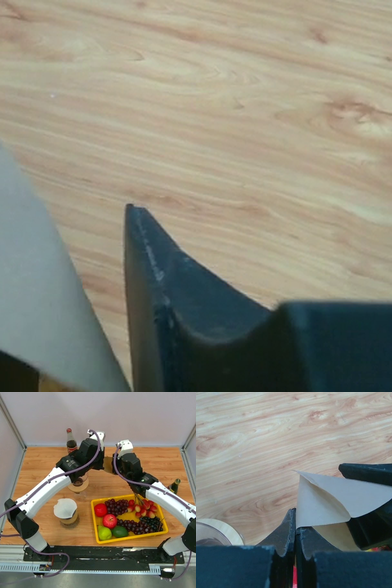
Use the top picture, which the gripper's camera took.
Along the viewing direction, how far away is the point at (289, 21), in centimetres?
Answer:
around 47.5 cm
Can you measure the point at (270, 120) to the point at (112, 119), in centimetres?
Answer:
around 12.2 cm
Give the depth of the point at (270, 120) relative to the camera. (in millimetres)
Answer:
around 445 mm
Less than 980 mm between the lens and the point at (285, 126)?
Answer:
yes
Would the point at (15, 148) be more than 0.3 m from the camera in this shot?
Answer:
yes
